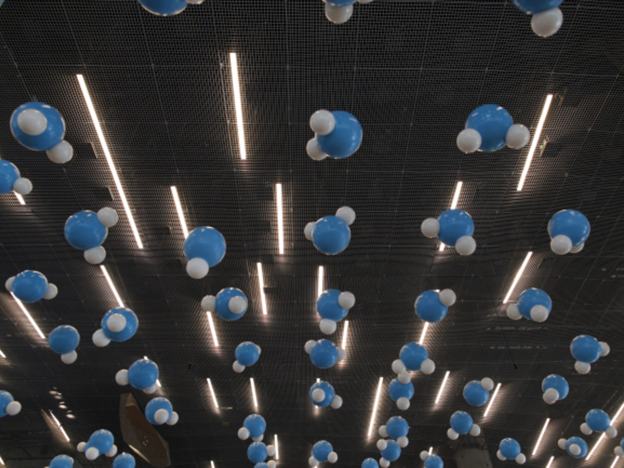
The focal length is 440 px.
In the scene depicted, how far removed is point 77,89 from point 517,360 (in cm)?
797

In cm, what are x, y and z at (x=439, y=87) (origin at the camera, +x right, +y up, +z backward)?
(130, 150, -450)

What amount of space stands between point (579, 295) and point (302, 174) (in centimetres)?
482

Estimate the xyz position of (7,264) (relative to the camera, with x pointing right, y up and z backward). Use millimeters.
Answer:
(-4263, -426, -6183)

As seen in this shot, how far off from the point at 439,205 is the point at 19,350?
7.35m

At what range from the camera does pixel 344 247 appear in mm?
3920

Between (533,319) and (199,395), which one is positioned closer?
(533,319)

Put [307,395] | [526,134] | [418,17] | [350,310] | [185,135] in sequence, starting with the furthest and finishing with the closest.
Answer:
[307,395], [350,310], [185,135], [418,17], [526,134]

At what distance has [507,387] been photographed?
8535 mm

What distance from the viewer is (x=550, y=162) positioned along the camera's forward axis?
514 centimetres

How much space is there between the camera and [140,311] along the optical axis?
6936 mm

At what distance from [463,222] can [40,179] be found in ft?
15.6

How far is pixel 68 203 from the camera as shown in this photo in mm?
5469

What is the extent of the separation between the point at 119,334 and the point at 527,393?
7724 millimetres

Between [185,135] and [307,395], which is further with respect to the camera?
[307,395]

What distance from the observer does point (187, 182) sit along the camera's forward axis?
5.28 meters

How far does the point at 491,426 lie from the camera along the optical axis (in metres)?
9.46

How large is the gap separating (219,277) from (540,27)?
491 cm

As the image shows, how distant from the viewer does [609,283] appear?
6606 millimetres

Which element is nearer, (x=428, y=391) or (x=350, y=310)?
(x=350, y=310)

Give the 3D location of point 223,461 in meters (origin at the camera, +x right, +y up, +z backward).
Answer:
(-2.07, -5.33, -10.32)

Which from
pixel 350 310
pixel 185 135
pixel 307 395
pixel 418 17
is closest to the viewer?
pixel 418 17

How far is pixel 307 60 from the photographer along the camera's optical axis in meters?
4.30
